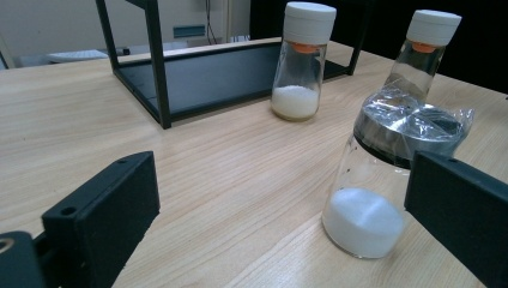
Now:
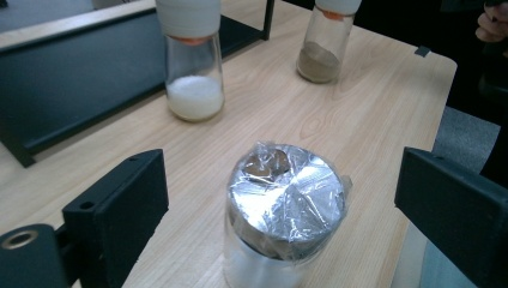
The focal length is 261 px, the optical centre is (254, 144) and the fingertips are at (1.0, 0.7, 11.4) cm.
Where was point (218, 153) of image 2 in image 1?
[312, 144]
